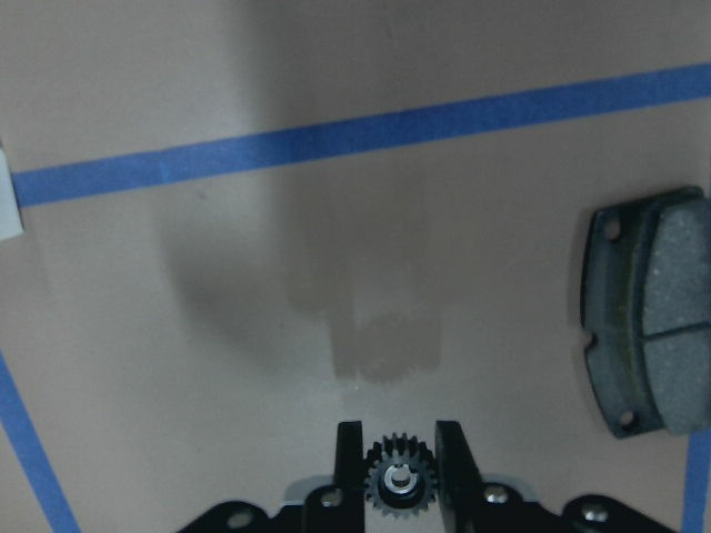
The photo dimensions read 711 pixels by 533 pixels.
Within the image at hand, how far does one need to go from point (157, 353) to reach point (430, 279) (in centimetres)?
9.4

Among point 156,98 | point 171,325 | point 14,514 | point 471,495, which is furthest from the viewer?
point 14,514

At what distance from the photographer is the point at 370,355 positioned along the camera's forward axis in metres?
0.177

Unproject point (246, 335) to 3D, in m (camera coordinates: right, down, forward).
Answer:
(-0.037, 0.022, 0.171)

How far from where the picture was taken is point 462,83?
15.0 cm

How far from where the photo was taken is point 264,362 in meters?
0.175

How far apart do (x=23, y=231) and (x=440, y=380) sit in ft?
0.466

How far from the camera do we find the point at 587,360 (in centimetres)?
18.1

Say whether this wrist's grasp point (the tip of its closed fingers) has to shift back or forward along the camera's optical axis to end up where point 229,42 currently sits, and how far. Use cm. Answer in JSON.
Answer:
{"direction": "back", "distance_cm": 1.8}

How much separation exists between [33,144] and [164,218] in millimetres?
41

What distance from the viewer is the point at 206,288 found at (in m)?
0.165

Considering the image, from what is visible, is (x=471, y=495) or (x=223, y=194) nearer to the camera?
(x=471, y=495)

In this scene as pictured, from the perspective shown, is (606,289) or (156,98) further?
(606,289)

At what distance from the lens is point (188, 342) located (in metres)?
0.171

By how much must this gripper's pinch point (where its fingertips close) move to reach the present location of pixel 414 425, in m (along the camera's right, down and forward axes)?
(0.008, 0.000, 0.028)

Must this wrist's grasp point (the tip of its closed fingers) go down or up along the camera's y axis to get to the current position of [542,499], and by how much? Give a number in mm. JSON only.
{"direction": "down", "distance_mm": 34}

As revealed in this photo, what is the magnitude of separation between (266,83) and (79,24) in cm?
5.1

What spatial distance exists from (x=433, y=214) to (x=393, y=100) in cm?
3.7

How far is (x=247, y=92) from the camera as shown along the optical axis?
146 millimetres

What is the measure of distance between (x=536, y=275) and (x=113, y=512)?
0.576ft

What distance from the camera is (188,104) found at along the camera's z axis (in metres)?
0.146

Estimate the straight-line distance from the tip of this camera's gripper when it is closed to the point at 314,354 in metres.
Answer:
0.042

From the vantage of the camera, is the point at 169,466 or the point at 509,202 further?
the point at 169,466

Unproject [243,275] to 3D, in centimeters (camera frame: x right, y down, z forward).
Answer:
(-3.7, 0.2, 16.4)

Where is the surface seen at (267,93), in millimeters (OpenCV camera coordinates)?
(-26, -50, 147)

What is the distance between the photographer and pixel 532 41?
0.483 ft

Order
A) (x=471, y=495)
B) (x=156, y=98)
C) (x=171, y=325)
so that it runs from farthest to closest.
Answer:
(x=171, y=325) > (x=156, y=98) > (x=471, y=495)
